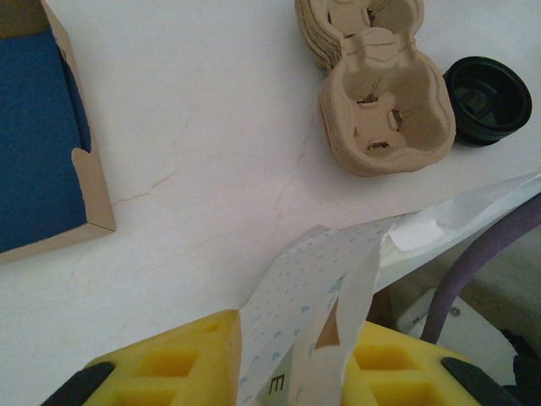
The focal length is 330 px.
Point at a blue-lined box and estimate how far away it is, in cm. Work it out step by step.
Pixel: (42, 152)
Endpoints: (57, 19), (57, 248)
Size in pixels = 248 - 19 = 229 px
Real size: about 20.3 cm
Depth = focal length * real size / size in pixels = 330 * 20.3 / 229 = 29.3 cm
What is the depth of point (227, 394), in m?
0.075
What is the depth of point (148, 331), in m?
0.288
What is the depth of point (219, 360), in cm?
6.6
